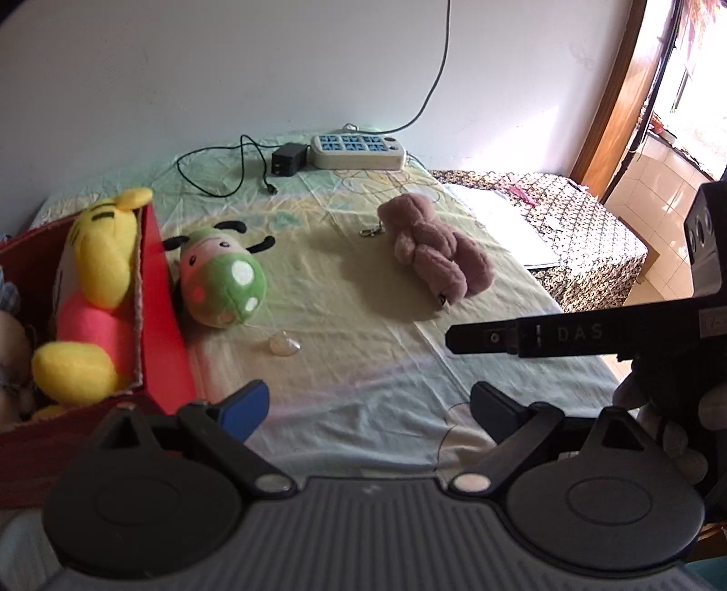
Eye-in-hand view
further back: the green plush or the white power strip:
The white power strip.
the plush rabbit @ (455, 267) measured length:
154mm.
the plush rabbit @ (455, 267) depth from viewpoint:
351mm.
